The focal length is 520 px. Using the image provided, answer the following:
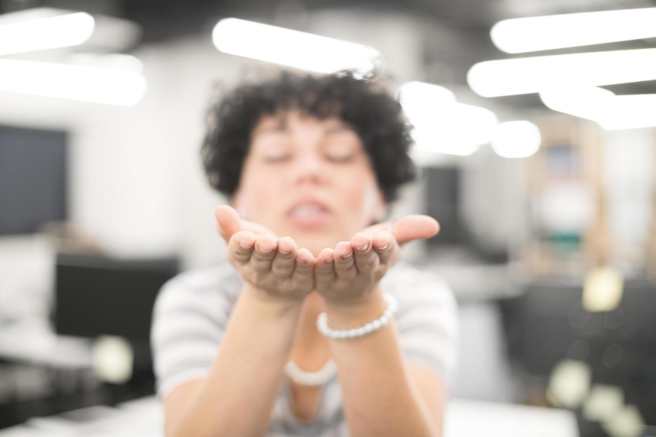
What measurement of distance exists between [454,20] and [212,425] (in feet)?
18.3

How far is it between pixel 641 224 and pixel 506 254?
3527 mm

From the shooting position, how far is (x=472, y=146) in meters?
10.3

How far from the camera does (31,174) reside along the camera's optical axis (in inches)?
275

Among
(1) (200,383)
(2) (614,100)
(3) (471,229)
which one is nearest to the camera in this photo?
(1) (200,383)

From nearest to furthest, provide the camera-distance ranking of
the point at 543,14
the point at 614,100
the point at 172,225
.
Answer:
the point at 543,14 < the point at 172,225 < the point at 614,100

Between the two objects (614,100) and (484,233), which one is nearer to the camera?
(614,100)

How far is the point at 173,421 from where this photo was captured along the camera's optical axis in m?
0.81

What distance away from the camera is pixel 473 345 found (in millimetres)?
6152

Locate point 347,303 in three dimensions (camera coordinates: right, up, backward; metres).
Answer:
(0.03, -0.12, -0.71)

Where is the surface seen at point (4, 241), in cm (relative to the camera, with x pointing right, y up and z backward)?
(-397, -29, -638)

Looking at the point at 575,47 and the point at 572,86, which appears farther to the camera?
the point at 572,86

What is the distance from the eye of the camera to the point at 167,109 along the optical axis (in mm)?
6227

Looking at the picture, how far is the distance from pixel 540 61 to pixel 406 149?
4.77m

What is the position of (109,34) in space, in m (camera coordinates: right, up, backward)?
(-2.34, 1.98, -5.57)

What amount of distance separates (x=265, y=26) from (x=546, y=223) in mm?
7570

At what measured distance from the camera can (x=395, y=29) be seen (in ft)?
18.4

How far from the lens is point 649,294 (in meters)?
2.55

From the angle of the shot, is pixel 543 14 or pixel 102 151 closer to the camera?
pixel 543 14

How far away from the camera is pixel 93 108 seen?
23.4 feet

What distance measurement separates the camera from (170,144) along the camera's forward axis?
6.32m

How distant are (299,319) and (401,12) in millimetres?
5198

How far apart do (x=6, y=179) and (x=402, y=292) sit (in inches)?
281
